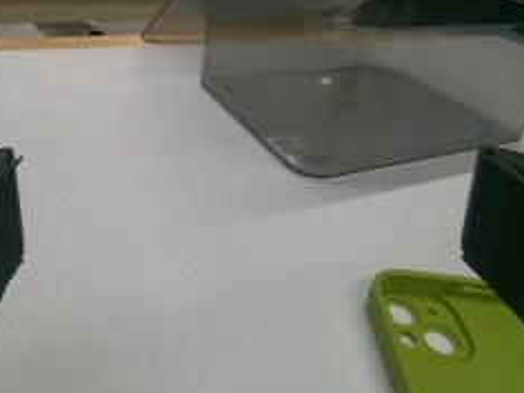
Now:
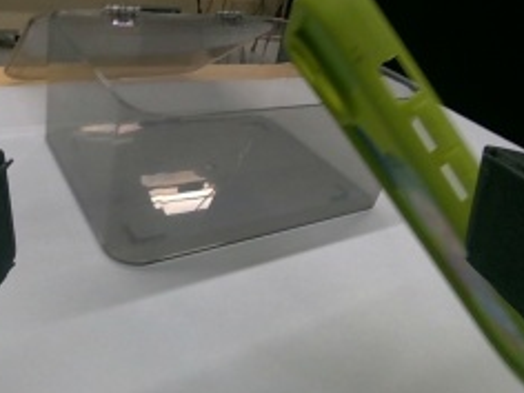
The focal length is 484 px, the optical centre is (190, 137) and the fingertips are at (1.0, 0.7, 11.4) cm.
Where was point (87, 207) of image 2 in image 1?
[260, 134]
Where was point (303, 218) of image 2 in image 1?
[457, 146]
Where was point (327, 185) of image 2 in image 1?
[469, 121]
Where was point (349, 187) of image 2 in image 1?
[491, 124]
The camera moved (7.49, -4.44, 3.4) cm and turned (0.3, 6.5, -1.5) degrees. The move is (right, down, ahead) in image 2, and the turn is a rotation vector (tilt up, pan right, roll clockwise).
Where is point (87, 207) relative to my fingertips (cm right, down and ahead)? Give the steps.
Same point in image 1: (260, 134)
Lens distortion: small
With the camera's turn undone = (260, 134) rotated by (-0.3, -6.5, 1.5) degrees = (205, 138)
Shift in x = 205 − 87 = 118 px
Pixels from centre = 205 − 190 = 15 px
Depth = (focal length × move right − pixels from centre × move ahead) ÷ shift = (484 × 7.49 − 15 × 3.4) ÷ 118 = (3625.16 − 51) ÷ 118 = 3574.16 ÷ 118 = 30.3 cm
Right of the camera = (x − centre x) × depth ÷ focal length = (87 − 190) × 30.3 ÷ 484 = -6.4 cm
Down from the camera = (y − centre y) × depth ÷ focal length = (207 − 137) × 30.3 ÷ 484 = 4.4 cm
Offset = (right, down, depth) − fingertips = (-6.4, 4.4, 30.3) − (1.0, 0.7, 11.4) = (-7.4, 3.7, 18.9) cm
Is that point where the fingertips would close? no
